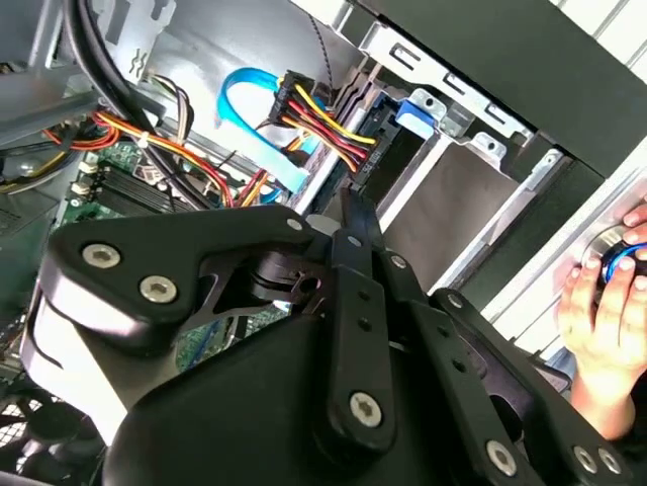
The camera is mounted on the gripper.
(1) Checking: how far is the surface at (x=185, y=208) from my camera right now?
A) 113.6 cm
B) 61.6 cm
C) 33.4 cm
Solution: C)
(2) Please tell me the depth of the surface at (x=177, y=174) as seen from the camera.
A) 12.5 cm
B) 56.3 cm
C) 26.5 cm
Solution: C)
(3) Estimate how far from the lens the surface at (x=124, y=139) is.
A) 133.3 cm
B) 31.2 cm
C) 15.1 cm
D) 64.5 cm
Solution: B)
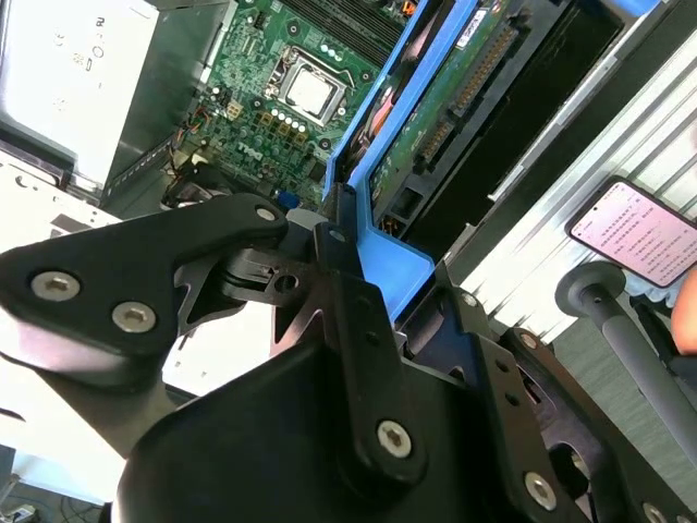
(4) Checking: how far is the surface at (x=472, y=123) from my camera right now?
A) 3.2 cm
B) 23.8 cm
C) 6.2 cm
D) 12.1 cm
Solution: D)
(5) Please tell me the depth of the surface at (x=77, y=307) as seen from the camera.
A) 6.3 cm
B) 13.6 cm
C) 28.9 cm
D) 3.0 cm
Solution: A)
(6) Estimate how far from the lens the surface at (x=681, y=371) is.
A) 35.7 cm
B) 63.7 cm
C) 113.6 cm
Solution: B)
